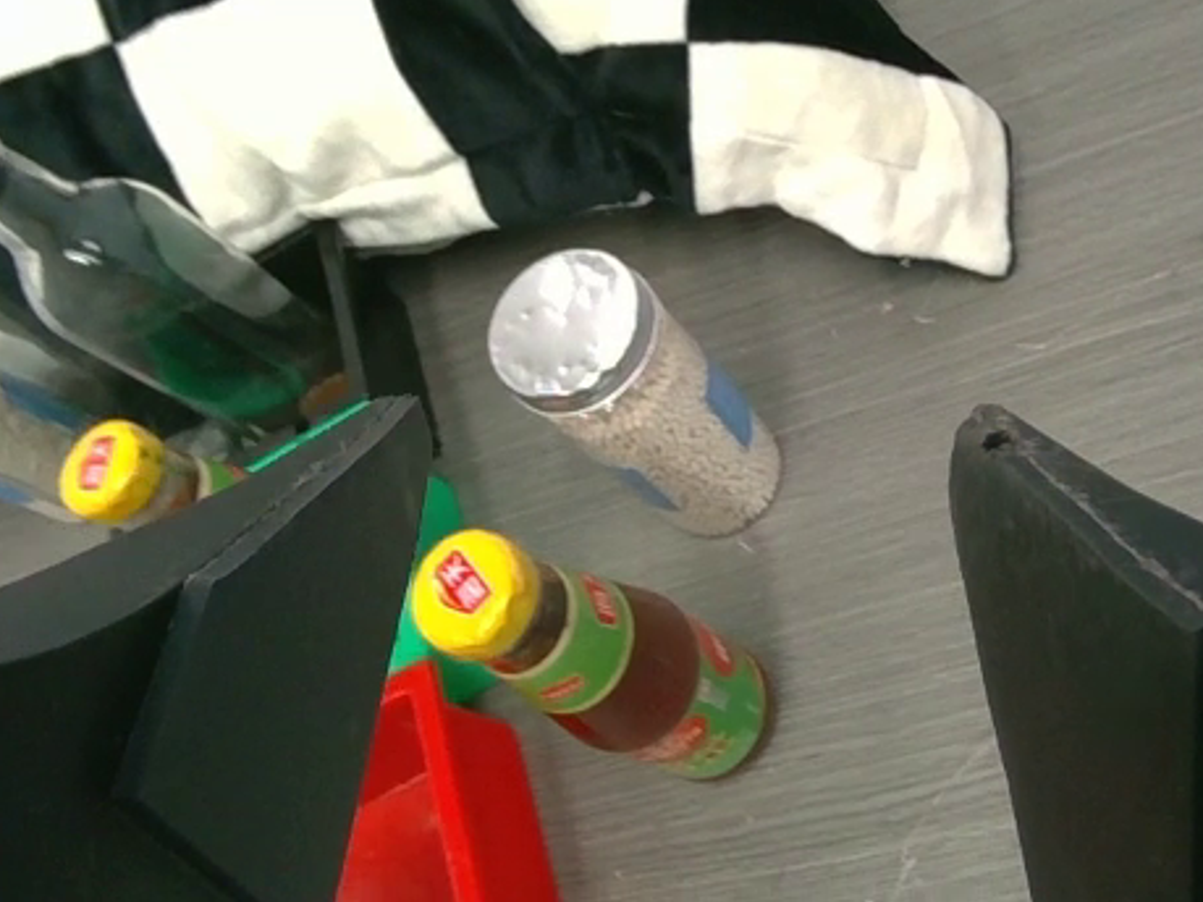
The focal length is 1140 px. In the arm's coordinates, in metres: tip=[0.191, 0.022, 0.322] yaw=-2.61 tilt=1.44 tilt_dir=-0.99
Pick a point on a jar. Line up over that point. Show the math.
Jar: at (596, 357)
Spot straight below the gripper: (1027, 780)
Gap right in the picture: about -0.098 m
Gap up in the picture: about 0.112 m
Picture right, in the arm's axes = (cos(yaw), sin(yaw)) = (cos(-2.61), sin(-2.61)) = (-0.862, -0.507)
Picture up, in the arm's axes = (-sin(yaw), cos(yaw)) = (0.507, -0.862)
Move = gap right * picture right + gap up * picture up = -0.098 * (-0.862, -0.507) + 0.112 * (0.507, -0.862) = (0.141, -0.047) m
Goal = tip + move = (0.191, 0.022) + (0.141, -0.047) = (0.332, -0.025) m
Length of the move = sqrt(0.141^2 + (-0.047)^2) = 0.149 m
Already lined up (within 0.02 m)? 0.149 >= 0.02, so no
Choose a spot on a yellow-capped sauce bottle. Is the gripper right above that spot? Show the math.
Yellow-capped sauce bottle: at (619, 664)
Spot straight below the gripper: (1027, 780)
Gap right in the picture: about -0.096 m
Gap up in the picture: about 0.020 m
Picture right, in the arm's axes = (cos(yaw), sin(yaw)) = (cos(-2.61), sin(-2.61)) = (-0.862, -0.507)
Picture up, in the arm's axes = (-sin(yaw), cos(yaw)) = (0.507, -0.862)
Move = gap right * picture right + gap up * picture up = -0.096 * (-0.862, -0.507) + 0.020 * (0.507, -0.862) = (0.093, 0.031) m
Goal = tip + move = (0.191, 0.022) + (0.093, 0.031) = (0.284, 0.053) m
Length of the move = sqrt(0.093^2 + 0.031^2) = 0.098 m
Lined up (within 0.02 m)? 0.098 >= 0.02, so no
